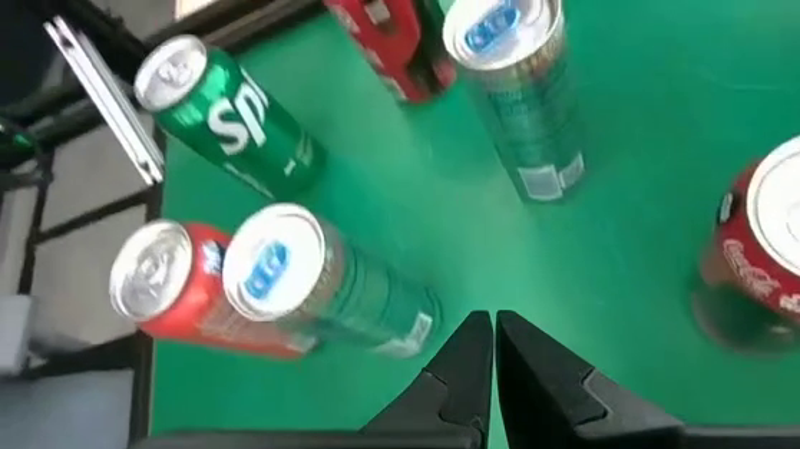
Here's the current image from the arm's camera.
1. If this photo were flipped top to bottom, which half would the green Sprite can near (205,99) appear in, left or right?
Left.
2. If you kept only the pixel columns with index above width / 2, would the red Coca-Cola can near (167,267) still be visible?
No.
3. Turning the photo upside down by spinning it 180 degrees, on which side would the red Coca-Cola can near (167,267) appear, right or left?
Right.
